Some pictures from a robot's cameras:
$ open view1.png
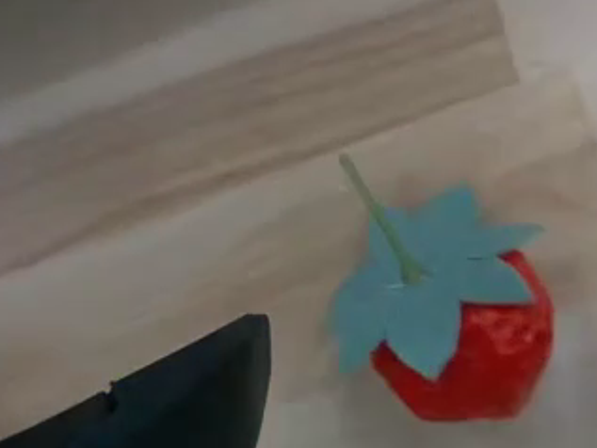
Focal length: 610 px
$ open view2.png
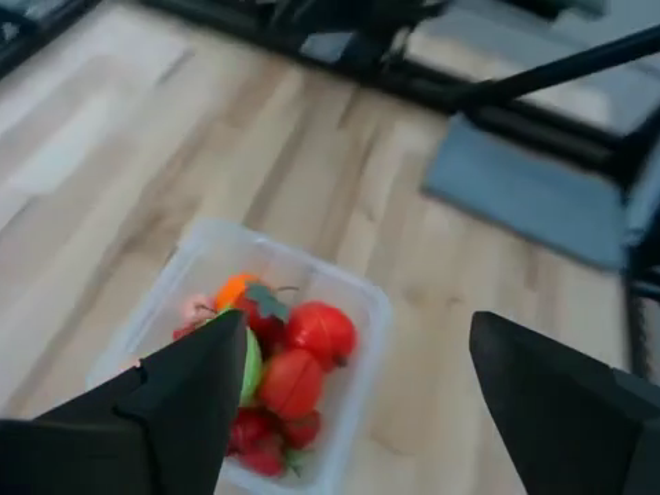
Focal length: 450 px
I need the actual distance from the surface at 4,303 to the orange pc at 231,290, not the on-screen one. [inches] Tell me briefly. About 7.3 in.
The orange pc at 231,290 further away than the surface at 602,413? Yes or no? Yes.
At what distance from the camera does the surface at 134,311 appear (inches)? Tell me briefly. Maybe 14.6 in.
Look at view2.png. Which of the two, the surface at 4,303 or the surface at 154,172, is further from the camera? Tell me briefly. It's the surface at 154,172.
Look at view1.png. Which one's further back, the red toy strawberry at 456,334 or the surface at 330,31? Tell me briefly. Farther: the surface at 330,31
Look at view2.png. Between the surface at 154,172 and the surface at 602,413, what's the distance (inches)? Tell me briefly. Around 18.0 in, point to point.
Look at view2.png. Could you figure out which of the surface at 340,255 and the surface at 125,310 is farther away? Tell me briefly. Probably the surface at 340,255.
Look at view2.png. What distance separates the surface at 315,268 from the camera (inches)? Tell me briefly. 16.9 in.
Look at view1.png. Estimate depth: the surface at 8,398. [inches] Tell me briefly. About 5.4 in.
